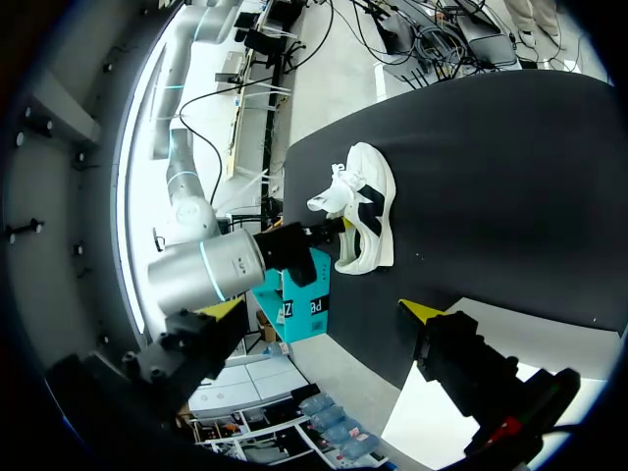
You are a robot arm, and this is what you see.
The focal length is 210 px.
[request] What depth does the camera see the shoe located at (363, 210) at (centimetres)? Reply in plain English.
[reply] The shoe located at (363, 210) sits 39.2 centimetres from the camera.
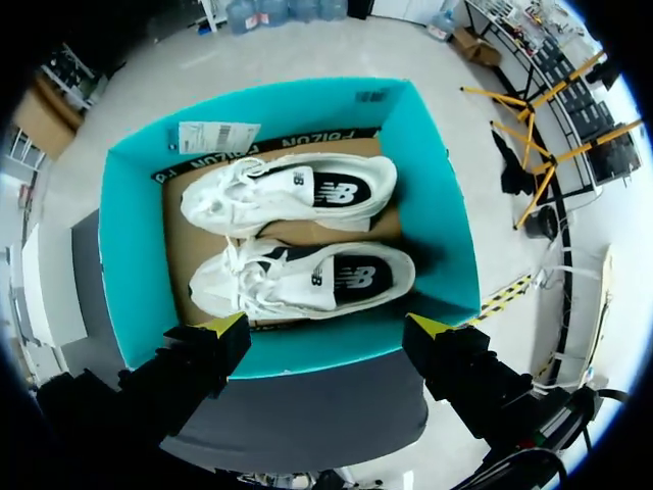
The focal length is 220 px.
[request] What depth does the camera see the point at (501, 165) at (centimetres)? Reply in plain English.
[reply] The point at (501, 165) sits 127.0 centimetres from the camera.
